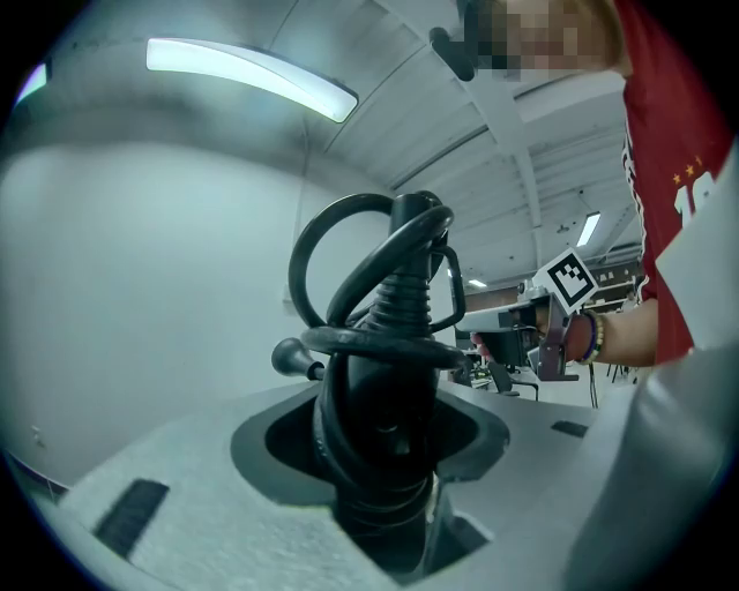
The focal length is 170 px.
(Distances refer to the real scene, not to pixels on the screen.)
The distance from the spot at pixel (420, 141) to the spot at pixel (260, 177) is 1.3 meters.
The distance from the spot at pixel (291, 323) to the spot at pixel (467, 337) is 4.1 meters.
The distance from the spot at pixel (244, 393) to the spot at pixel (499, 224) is 3.7 meters.
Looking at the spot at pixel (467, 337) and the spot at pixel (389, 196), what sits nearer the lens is the spot at pixel (389, 196).
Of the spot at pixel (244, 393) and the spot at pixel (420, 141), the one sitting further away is the spot at pixel (420, 141).
